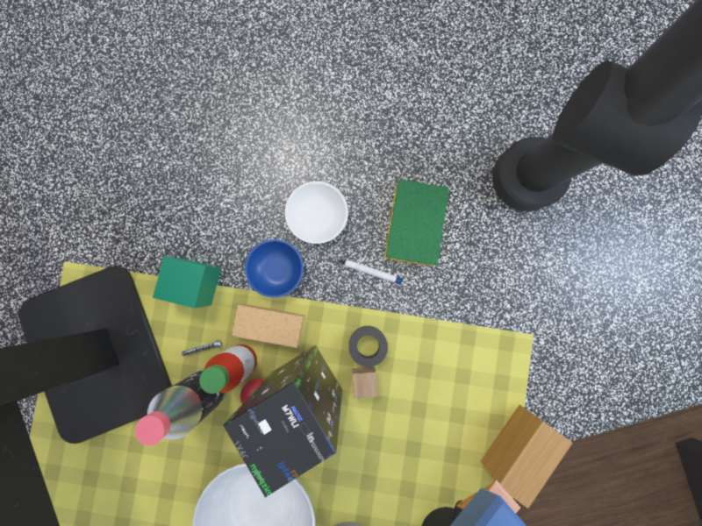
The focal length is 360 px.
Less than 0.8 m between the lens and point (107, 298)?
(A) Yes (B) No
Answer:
A
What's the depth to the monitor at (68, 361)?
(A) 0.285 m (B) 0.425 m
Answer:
B
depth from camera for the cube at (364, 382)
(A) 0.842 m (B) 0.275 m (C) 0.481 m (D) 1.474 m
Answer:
C
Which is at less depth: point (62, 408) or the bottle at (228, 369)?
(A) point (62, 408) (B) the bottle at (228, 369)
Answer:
B
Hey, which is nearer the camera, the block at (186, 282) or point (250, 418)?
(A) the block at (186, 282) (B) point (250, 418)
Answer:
B
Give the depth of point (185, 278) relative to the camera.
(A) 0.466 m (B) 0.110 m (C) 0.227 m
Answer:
A
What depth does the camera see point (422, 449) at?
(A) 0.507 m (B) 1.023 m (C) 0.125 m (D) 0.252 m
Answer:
A
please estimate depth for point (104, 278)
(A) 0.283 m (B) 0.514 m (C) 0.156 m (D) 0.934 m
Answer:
B
